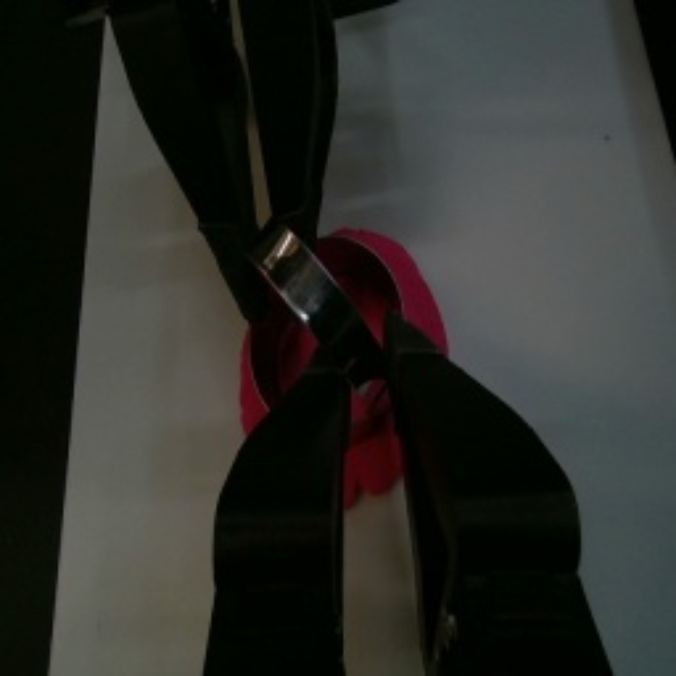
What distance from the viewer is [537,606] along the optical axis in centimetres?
6.7

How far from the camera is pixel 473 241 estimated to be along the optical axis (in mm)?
146

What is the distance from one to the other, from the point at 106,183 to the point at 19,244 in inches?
1.66

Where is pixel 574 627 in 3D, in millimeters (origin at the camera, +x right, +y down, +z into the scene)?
(38, 34, 65)

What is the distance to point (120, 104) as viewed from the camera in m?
0.178

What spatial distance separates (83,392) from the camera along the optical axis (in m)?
0.160

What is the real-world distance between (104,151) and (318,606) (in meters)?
0.170

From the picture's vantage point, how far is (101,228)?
6.66 inches

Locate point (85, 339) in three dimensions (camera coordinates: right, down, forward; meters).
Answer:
(-0.099, 0.000, 0.163)

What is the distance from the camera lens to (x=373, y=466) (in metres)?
0.134

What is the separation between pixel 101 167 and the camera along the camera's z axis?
17.4 cm

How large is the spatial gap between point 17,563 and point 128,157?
127mm

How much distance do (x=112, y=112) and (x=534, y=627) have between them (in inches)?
7.97

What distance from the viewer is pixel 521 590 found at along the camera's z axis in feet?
0.226

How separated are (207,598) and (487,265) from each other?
0.425 ft

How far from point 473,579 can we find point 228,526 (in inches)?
1.68

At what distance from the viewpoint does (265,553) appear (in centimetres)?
7.0

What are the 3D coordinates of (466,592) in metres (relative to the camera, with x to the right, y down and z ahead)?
(0.022, 0.032, 0.069)
